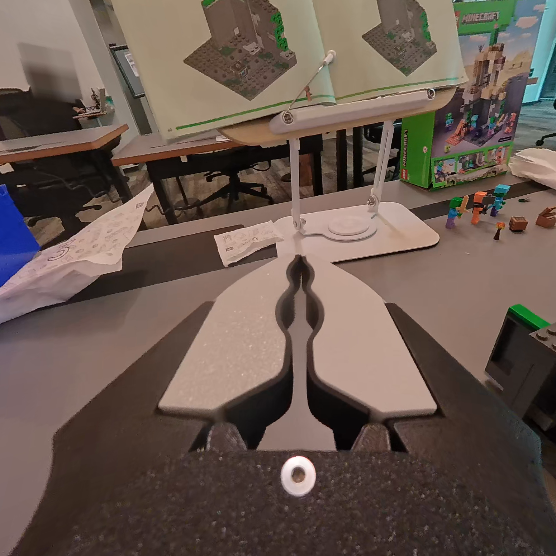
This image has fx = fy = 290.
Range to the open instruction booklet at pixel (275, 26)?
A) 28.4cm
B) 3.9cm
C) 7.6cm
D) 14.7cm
A

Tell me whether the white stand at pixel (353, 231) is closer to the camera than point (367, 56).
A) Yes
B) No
B

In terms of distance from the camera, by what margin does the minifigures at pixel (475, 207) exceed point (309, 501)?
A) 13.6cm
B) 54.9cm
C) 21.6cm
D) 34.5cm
D

